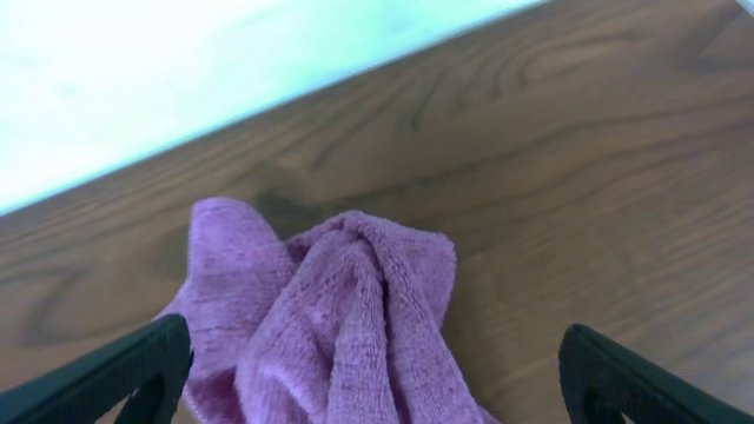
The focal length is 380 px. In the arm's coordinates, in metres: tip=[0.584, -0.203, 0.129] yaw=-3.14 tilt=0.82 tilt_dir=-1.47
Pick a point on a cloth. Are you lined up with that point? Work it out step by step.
Cloth: pixel (312, 310)
Spot straight below the gripper: (390, 357)
Error right in the image ≈ -0.035 m
Error up in the image ≈ 0.020 m
Image right, in the arm's axes = (cos(yaw), sin(yaw)) = (cos(-3.14), sin(-3.14)) = (-1.000, -0.002)
Image up, in the arm's axes = (-sin(yaw), cos(yaw)) = (0.002, -1.000)
Move = error right · image right + error up · image up = -0.035 · (-1.000, -0.002) + 0.020 · (0.002, -1.000) = (0.035, -0.020) m
Goal = tip + move = (0.584, -0.203) + (0.035, -0.020) = (0.619, -0.223) m
Distance to move = √(0.035² + (-0.020)²) = 0.040 m
Lined up (within 0.02 m)? 0.040 ≥ 0.02, so no
